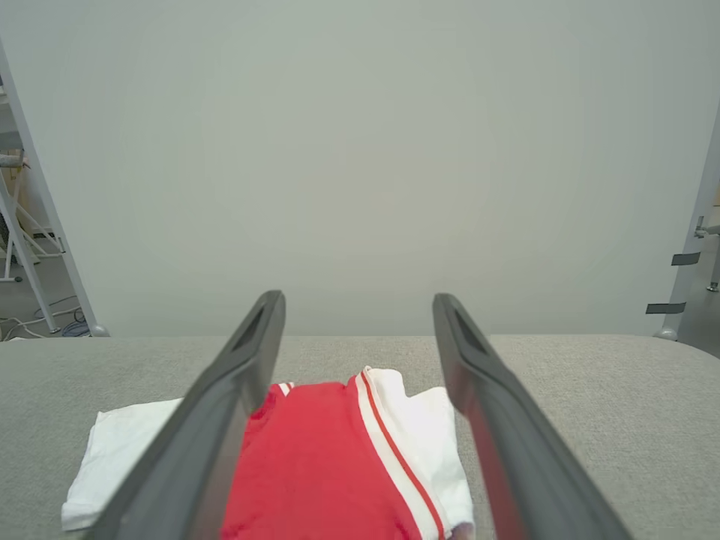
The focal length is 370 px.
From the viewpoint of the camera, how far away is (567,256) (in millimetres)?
648

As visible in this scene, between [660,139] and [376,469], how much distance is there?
0.649 metres

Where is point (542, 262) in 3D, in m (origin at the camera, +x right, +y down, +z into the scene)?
(0.320, -0.014, 0.656)

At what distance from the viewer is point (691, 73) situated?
0.522 meters

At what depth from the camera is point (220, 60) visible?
0.574 metres

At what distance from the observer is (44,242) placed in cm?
239.6

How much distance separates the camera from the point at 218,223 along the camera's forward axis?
2.258 feet

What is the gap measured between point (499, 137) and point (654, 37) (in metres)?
0.238

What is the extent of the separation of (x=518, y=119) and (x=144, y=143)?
63.8 cm

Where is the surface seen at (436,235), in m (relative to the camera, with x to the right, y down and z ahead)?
(0.135, -0.060, 0.656)

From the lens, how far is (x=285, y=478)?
0.215 metres

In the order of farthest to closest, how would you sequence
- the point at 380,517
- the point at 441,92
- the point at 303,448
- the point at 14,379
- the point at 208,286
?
1. the point at 208,286
2. the point at 441,92
3. the point at 14,379
4. the point at 303,448
5. the point at 380,517

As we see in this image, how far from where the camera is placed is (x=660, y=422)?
12.62 inches

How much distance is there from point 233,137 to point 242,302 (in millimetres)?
322

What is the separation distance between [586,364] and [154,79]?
754mm

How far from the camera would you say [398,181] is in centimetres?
62.4

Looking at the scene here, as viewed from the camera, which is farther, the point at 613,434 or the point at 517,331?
the point at 517,331

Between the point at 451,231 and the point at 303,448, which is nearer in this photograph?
the point at 303,448

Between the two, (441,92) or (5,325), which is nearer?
(441,92)

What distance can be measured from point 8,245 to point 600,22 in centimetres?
270.6

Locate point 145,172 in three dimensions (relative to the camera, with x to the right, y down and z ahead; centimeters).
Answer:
(-39.9, -18.3, 66.4)

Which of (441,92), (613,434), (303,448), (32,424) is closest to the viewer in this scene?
(303,448)

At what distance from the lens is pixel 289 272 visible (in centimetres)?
71.1
